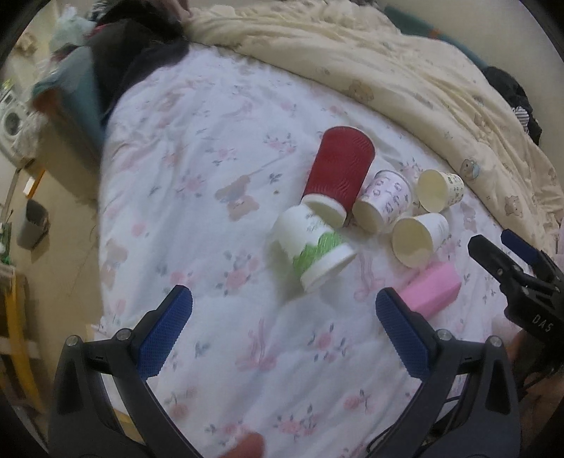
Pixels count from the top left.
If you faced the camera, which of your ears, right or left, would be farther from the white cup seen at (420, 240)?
right
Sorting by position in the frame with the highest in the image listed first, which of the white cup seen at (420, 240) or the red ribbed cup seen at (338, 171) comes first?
the red ribbed cup
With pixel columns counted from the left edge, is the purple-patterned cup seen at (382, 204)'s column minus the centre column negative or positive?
positive
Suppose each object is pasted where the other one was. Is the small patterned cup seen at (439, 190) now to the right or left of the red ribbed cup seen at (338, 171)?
left
